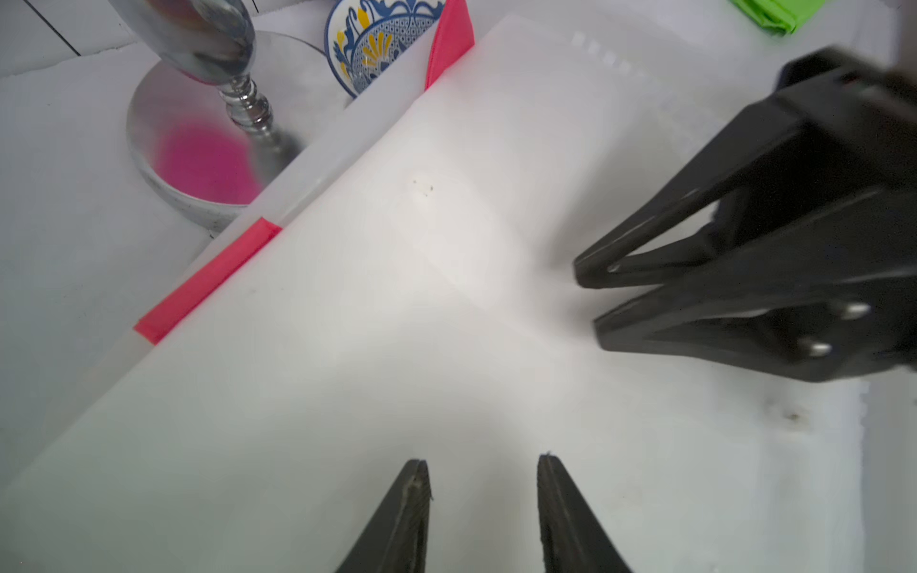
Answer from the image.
Work out how far the gripper fingertips are from the blue painted bowl @ 378,45. I need it in m. Number only. 0.260
